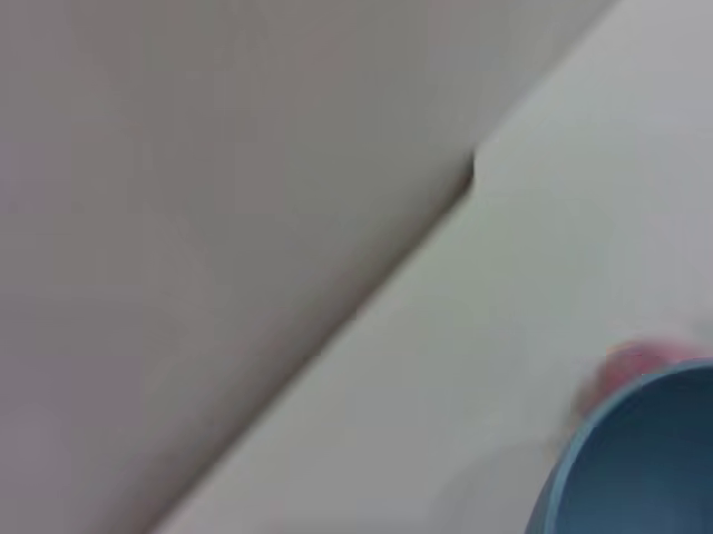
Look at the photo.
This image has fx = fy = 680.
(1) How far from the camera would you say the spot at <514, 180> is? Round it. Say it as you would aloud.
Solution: Forty-nine centimetres
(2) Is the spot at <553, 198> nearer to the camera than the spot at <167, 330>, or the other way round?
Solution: The spot at <167, 330>
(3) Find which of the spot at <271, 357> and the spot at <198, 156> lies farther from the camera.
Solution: The spot at <271, 357>
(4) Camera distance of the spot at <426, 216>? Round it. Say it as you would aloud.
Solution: Forty-nine centimetres
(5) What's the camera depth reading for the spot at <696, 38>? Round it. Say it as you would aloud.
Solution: Fifty-six centimetres
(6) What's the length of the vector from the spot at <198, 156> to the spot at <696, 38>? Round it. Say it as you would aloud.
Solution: Forty-five centimetres
